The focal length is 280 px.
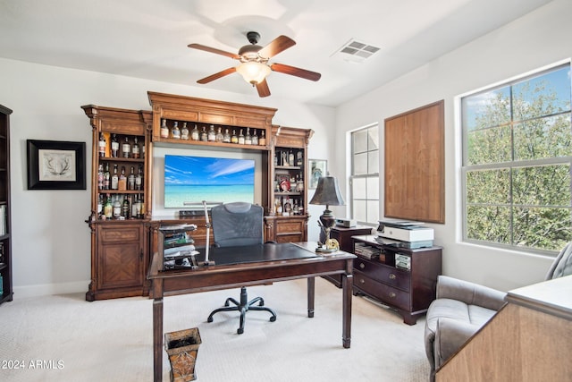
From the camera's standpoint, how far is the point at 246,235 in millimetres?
2900

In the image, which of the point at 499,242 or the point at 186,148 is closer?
the point at 499,242

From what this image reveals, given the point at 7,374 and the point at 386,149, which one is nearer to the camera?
the point at 7,374

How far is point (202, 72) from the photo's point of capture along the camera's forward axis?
3590 mm

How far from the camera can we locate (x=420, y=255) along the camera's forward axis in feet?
9.41

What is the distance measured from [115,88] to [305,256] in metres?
3.36

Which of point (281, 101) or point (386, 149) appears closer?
point (386, 149)

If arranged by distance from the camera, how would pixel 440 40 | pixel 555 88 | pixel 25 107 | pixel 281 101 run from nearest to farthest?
pixel 555 88
pixel 440 40
pixel 25 107
pixel 281 101

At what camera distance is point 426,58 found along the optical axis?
10.4 feet

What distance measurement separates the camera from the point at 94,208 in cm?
332

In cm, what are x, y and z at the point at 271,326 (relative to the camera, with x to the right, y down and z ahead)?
(-14, 127, 264)

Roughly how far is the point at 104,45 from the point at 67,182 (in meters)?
1.73

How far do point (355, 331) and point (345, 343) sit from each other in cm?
32

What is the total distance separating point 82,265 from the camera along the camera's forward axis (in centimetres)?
357

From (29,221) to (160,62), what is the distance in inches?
97.2

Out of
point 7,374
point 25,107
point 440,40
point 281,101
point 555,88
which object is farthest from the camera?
point 281,101

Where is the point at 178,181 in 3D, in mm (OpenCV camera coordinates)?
(-1492, -136, 3885)

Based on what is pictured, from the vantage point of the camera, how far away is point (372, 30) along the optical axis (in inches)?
104

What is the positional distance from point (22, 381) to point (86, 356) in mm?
358

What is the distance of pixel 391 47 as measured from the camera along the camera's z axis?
294 cm

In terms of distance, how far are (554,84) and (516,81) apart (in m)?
0.28

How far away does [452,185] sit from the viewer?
3.01 meters

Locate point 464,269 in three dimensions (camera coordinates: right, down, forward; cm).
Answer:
(183, 81, 287)
